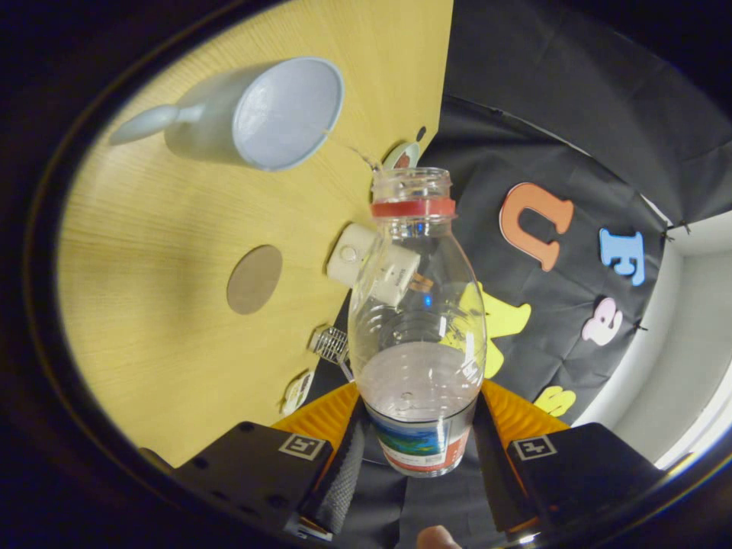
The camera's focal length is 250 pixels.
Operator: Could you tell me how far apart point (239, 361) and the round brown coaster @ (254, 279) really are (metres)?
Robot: 0.191
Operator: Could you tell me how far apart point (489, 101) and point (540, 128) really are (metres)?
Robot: 0.251
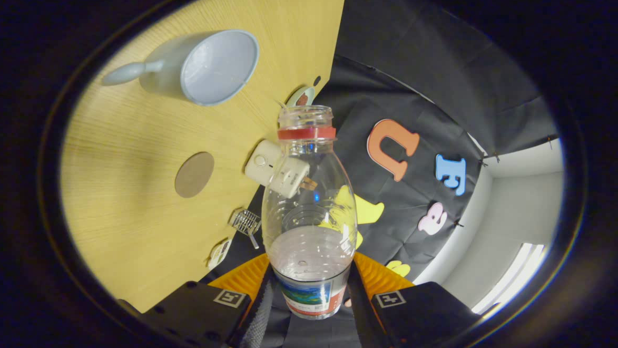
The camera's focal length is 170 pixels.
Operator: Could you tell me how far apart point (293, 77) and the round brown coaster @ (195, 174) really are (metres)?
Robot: 0.456
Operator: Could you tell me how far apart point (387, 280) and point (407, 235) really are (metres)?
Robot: 1.116
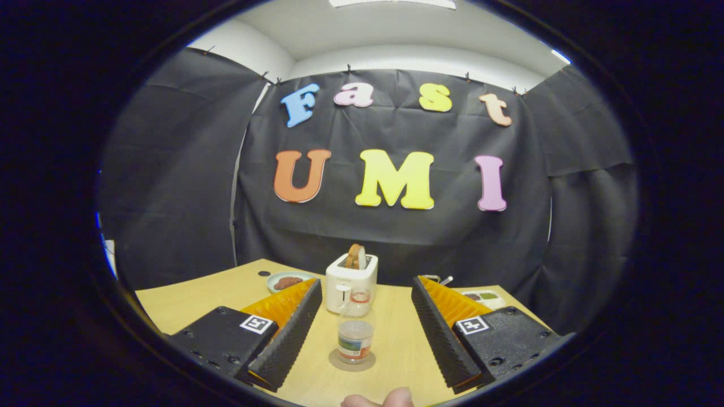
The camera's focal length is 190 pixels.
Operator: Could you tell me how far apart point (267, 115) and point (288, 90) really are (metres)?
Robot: 0.299
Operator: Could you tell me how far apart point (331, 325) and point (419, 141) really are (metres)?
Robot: 0.928
